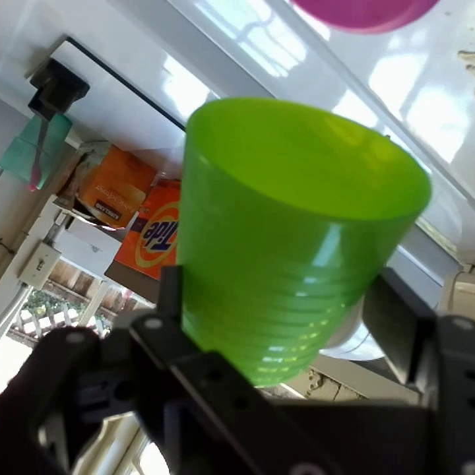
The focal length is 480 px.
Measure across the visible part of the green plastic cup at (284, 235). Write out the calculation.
True size ≈ 6.5 cm
Endpoints: (183, 165), (363, 291)
Size in pixels = sqrt((363 - 183)^2 + (291 - 165)^2) = 220 px
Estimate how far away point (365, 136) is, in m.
0.171
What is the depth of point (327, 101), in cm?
38.0
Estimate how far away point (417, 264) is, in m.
0.622
